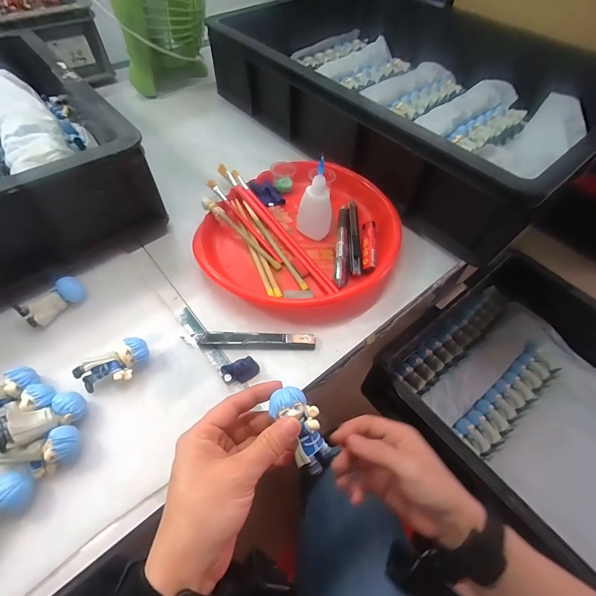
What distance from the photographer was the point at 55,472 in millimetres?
276

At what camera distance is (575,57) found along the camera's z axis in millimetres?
528

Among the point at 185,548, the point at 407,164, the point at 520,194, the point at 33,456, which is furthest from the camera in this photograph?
the point at 407,164

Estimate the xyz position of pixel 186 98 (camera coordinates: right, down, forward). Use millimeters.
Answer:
(-214, -381, 629)

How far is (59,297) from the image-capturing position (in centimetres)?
35.6

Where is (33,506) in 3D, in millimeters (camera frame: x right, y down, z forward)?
(-211, 166, 262)

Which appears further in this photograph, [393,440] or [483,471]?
[483,471]

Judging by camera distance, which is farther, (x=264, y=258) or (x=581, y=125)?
(x=581, y=125)

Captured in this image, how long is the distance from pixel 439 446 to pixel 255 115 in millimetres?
604

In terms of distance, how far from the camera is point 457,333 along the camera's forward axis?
25.14 inches

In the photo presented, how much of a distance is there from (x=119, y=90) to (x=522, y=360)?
914 mm

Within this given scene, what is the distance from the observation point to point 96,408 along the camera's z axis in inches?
12.04

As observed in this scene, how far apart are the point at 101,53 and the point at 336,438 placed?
2.599 ft

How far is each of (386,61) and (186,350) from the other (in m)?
0.713

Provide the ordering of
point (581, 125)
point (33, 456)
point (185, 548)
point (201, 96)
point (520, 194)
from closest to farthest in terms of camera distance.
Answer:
1. point (185, 548)
2. point (33, 456)
3. point (520, 194)
4. point (581, 125)
5. point (201, 96)

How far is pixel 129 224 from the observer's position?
0.412 metres

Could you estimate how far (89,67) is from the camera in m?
0.633

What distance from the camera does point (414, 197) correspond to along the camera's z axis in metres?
0.418

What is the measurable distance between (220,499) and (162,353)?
184 mm

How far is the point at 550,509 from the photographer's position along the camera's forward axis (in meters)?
0.494

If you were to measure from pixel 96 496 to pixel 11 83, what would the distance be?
535 millimetres

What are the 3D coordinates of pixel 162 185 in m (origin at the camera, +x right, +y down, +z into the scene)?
(-0.200, -0.166, 0.485)

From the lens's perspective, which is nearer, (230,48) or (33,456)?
(33,456)
